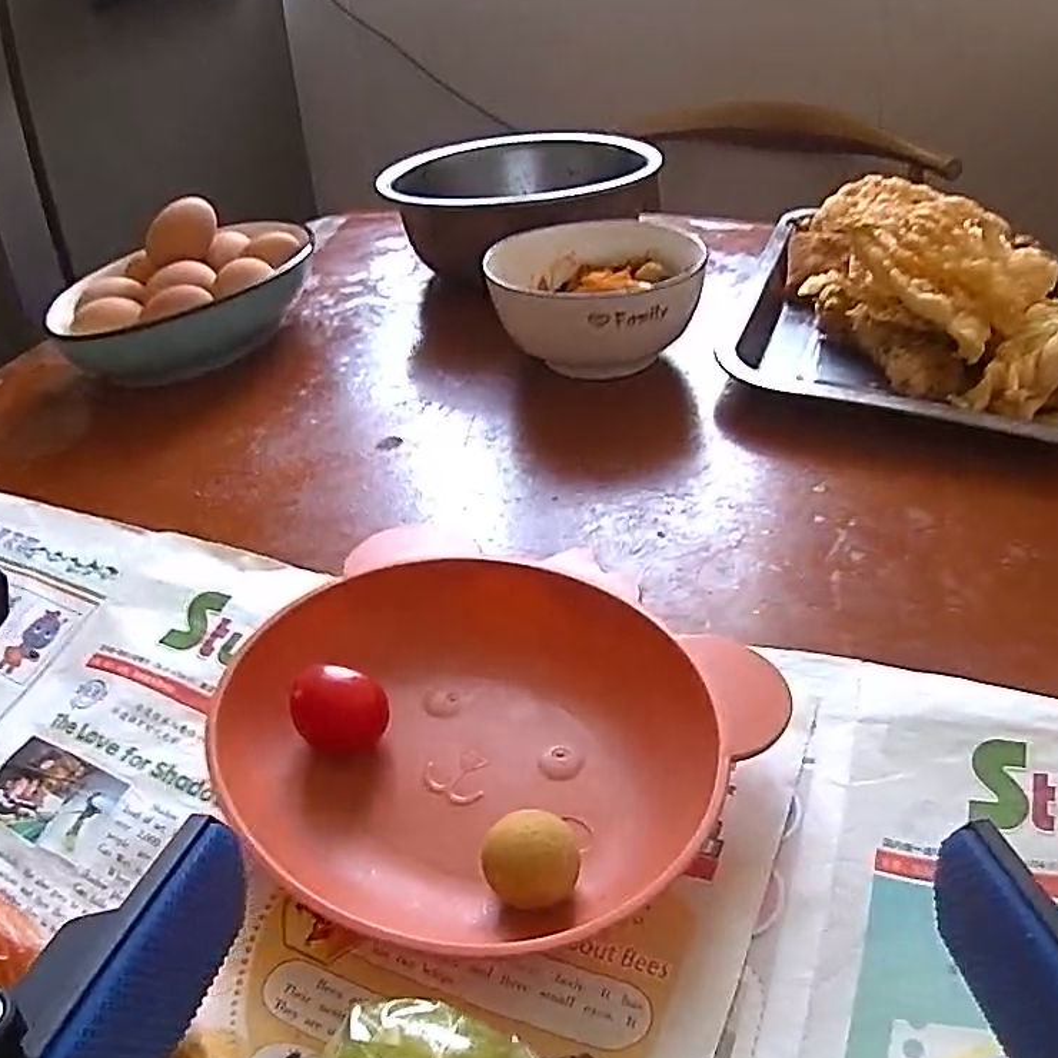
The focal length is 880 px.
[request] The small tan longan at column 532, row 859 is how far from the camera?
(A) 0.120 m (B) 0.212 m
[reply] B
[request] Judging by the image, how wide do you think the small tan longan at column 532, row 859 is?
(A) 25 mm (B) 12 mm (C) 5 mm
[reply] A
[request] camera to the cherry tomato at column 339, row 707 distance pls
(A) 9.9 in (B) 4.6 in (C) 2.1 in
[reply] A
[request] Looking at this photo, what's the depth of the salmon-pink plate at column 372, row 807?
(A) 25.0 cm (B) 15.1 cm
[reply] A
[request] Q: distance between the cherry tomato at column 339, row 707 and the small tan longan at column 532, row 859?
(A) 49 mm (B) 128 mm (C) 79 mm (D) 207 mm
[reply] C
